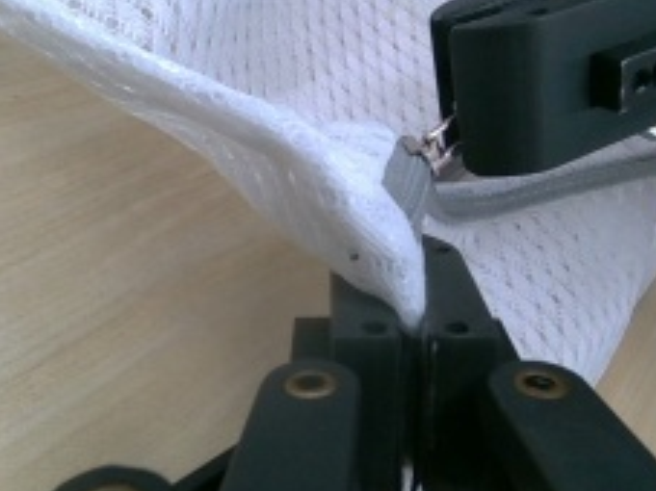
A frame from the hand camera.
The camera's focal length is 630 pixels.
Would the surface at [322, 272] be farther from the viewpoint than the surface at [244, 408]? (Y/N)
Y
Under 4.9 centimeters from the camera, the surface at [602, 53]? (Y/N)
N
Hey, which is nearer the camera, the surface at [218, 443] or the surface at [365, 238]?
The surface at [365, 238]
